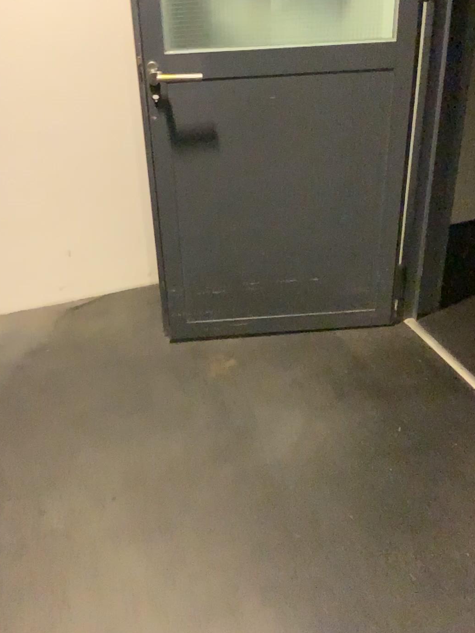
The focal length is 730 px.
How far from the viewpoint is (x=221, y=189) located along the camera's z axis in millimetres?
2451

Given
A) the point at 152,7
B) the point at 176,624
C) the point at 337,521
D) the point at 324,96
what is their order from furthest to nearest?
1. the point at 324,96
2. the point at 152,7
3. the point at 337,521
4. the point at 176,624

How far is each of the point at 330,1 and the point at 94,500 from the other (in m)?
1.64

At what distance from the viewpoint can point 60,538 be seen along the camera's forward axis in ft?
6.47

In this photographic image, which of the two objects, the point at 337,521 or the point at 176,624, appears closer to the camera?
the point at 176,624

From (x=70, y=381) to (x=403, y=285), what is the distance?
1.29 m

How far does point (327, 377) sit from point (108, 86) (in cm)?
135

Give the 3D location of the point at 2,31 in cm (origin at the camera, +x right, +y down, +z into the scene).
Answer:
(-81, -98, 249)

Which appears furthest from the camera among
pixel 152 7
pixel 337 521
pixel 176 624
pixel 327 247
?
pixel 327 247

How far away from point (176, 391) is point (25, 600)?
888mm

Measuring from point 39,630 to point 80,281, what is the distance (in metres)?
1.60

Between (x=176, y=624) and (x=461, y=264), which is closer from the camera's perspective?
(x=176, y=624)

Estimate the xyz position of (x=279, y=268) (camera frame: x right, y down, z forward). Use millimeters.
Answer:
(151, -175, 2627)

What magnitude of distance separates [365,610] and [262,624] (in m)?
0.25

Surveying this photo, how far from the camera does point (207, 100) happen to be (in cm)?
229

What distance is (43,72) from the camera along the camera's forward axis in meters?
2.61

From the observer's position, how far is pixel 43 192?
2.83 m

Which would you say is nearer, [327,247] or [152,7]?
[152,7]

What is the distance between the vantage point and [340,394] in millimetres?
2452

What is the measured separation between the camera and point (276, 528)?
1.97 metres

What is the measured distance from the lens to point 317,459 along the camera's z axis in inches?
86.1

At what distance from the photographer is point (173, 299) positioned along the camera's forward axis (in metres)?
2.66

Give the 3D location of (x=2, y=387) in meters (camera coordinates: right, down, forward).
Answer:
(-0.83, 0.25, 2.57)
